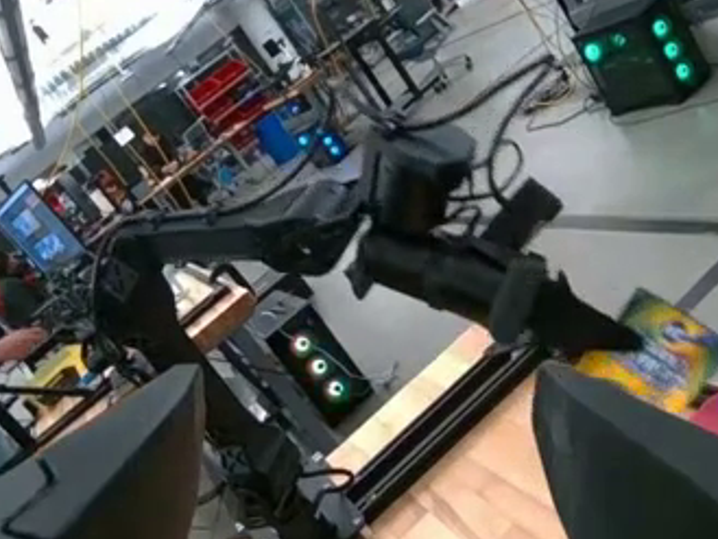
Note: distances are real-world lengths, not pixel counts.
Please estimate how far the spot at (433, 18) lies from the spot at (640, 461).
18.9 ft
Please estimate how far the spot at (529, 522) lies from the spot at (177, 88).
15.9 ft
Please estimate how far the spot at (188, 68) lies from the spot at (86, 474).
17.5 ft
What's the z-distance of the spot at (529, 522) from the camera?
2.3 ft
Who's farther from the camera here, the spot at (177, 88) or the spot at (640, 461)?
the spot at (177, 88)
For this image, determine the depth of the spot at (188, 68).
16.5 ft
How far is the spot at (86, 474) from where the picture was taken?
0.2 ft
